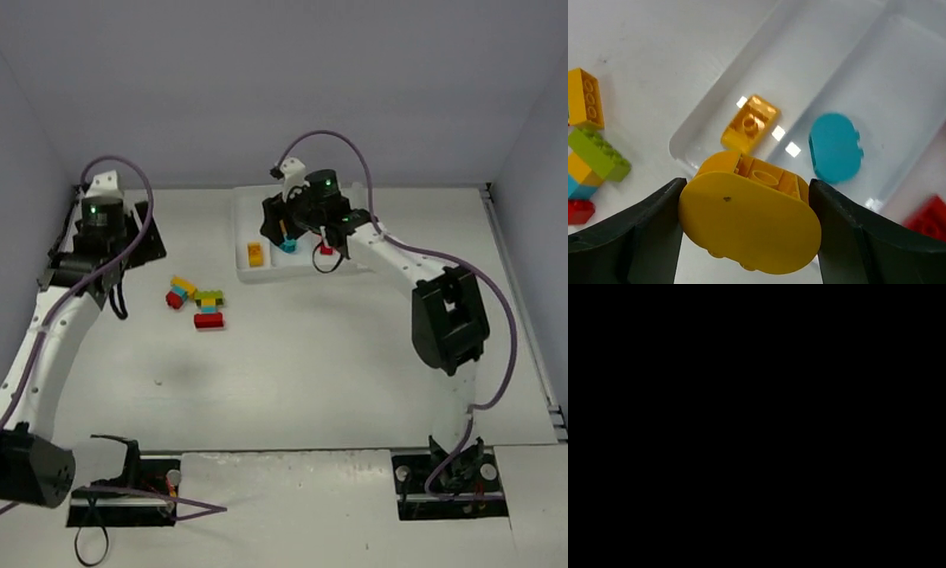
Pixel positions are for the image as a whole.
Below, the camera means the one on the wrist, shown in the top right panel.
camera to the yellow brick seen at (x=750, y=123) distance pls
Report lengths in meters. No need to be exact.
Approximately 0.29 m
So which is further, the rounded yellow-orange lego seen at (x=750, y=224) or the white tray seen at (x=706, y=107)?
The white tray
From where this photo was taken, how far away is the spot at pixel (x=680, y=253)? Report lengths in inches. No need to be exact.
Approximately 12 in
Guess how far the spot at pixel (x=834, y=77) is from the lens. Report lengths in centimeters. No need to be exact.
Approximately 30 cm
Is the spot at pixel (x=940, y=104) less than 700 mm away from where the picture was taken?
Yes
